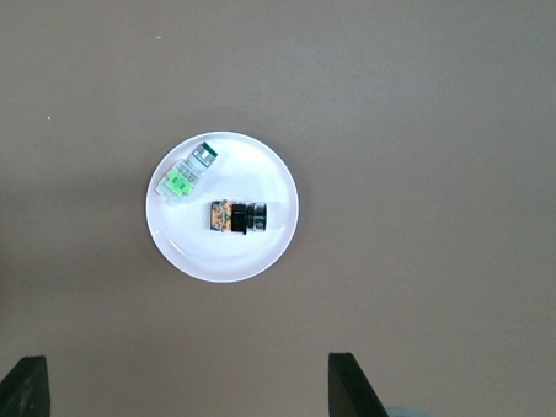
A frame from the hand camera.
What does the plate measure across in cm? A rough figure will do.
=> 19 centimeters
